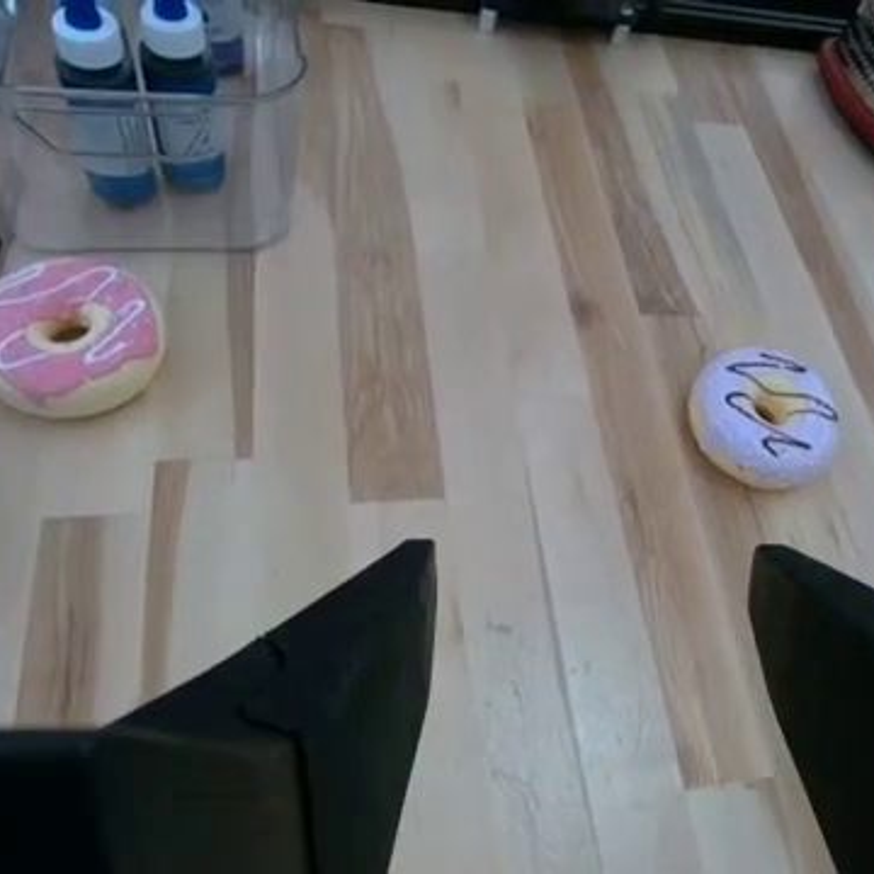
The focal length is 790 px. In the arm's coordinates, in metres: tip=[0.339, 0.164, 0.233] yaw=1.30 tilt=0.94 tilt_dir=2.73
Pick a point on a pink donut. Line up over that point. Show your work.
Pink donut: at (66, 331)
Spot straight below the gripper: (427, 816)
Error right in the picture ≈ -0.189 m
Error up in the picture ≈ 0.201 m
Picture right, in the arm's axes = (cos(yaw), sin(yaw)) = (cos(1.30), sin(1.30)) = (0.267, 0.964)
Picture up, in the arm's axes = (-sin(yaw), cos(yaw)) = (-0.964, 0.267)
Move = error right · picture right + error up · picture up = -0.189 · (0.267, 0.964) + 0.201 · (-0.964, 0.267) = (-0.244, -0.129) m
Goal = tip + move = (0.339, 0.164) + (-0.244, -0.129) = (0.095, 0.035) m
Length of the move = √((-0.244)² + (-0.129)²) = 0.276 m
Lined up before the move (within 0.02 m)? 0.276 ≥ 0.02, so no
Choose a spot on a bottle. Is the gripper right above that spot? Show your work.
Bottle: at (110, 134)
Spot straight below the gripper: (427, 816)
Error right in the picture ≈ -0.170 m
Error up in the picture ≈ 0.260 m
Picture right, in the arm's axes = (cos(yaw), sin(yaw)) = (cos(1.30), sin(1.30)) = (0.267, 0.964)
Picture up, in the arm's axes = (-sin(yaw), cos(yaw)) = (-0.964, 0.267)
Move = error right · picture right + error up · picture up = -0.170 · (0.267, 0.964) + 0.260 · (-0.964, 0.267) = (-0.296, -0.094) m
Goal = tip + move = (0.339, 0.164) + (-0.296, -0.094) = (0.043, 0.070) m
Length of the move = √((-0.296)² + (-0.094)²) = 0.311 m
Lined up (within 0.02 m)? 0.311 ≥ 0.02, so no
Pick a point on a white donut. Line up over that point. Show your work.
White donut: at (761, 404)
Spot straight below the gripper: (427, 816)
Error right in the picture ≈ 0.166 m
Error up in the picture ≈ 0.209 m
Picture right, in the arm's axes = (cos(yaw), sin(yaw)) = (cos(1.30), sin(1.30)) = (0.267, 0.964)
Picture up, in the arm's axes = (-sin(yaw), cos(yaw)) = (-0.964, 0.267)
Move = error right · picture right + error up · picture up = 0.166 · (0.267, 0.964) + 0.209 · (-0.964, 0.267) = (-0.157, 0.216) m
Goal = tip + move = (0.339, 0.164) + (-0.157, 0.216) = (0.182, 0.380) m
Length of the move = √((-0.157)² + 0.216²) = 0.267 m
Lined up before the move (within 0.02 m)? 0.267 ≥ 0.02, so no
